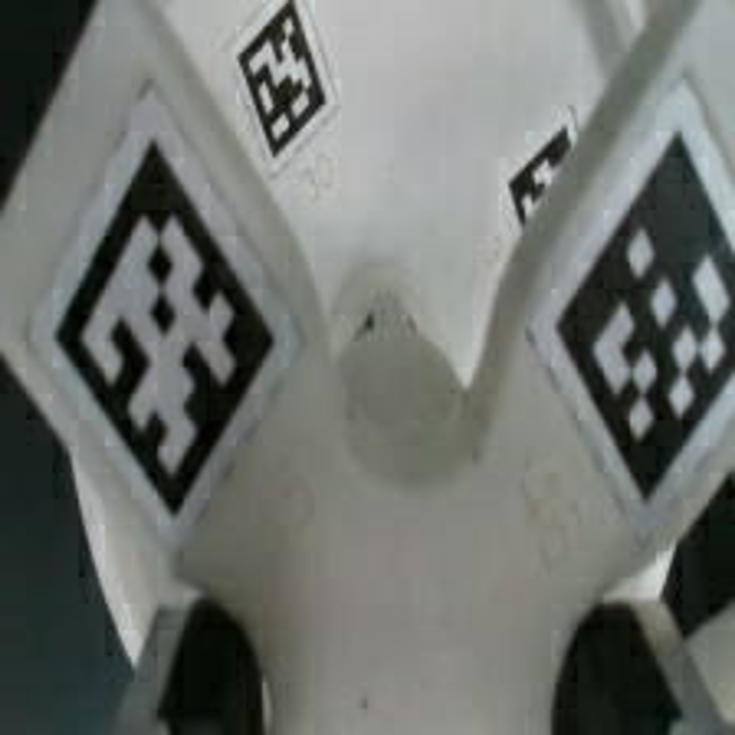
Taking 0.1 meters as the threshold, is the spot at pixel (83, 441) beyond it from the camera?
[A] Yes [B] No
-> B
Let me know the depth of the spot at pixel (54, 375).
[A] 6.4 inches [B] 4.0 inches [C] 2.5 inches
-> C
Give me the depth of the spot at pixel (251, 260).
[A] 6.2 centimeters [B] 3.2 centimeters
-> A
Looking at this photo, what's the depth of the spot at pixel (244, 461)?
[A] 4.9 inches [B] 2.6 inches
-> B
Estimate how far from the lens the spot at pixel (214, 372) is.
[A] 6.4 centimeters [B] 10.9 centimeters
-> A
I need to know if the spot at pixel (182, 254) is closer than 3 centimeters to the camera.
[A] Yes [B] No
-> B
